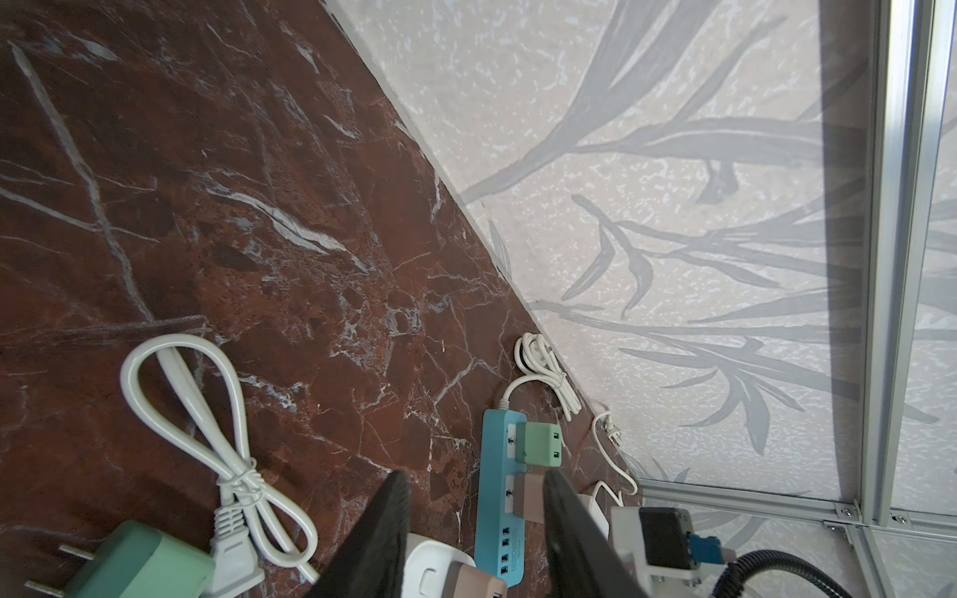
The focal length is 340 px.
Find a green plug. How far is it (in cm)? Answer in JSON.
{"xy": [540, 437], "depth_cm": 37.1}
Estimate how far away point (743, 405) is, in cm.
56.8
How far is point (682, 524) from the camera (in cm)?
22.3
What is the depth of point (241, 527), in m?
0.198
